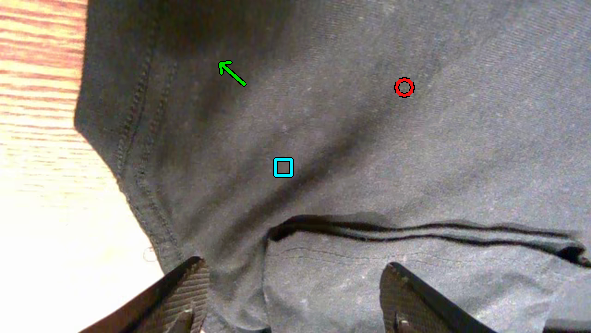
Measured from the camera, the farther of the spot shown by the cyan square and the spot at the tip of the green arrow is the spot shown by the cyan square.
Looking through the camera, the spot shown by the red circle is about ten centimetres away.
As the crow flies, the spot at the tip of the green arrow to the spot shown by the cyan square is five centimetres.
